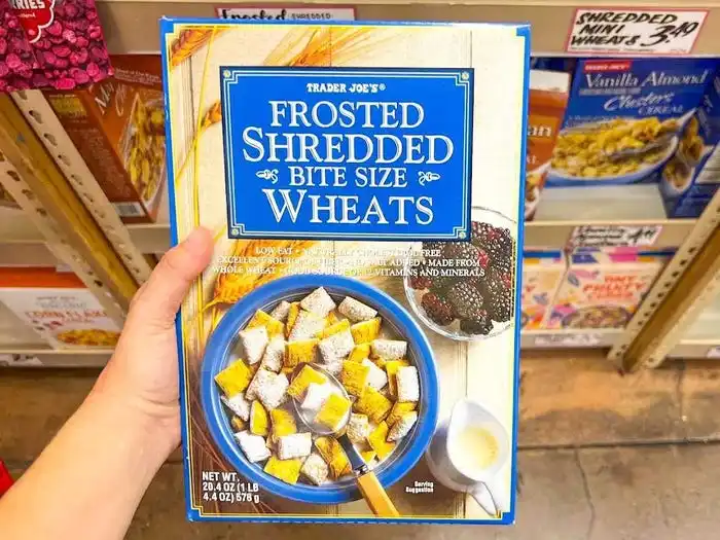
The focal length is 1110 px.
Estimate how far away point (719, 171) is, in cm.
165.2
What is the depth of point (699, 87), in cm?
157.8
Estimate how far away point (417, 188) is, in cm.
127.6
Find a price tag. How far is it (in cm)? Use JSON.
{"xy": [286, 12], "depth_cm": 127.9}
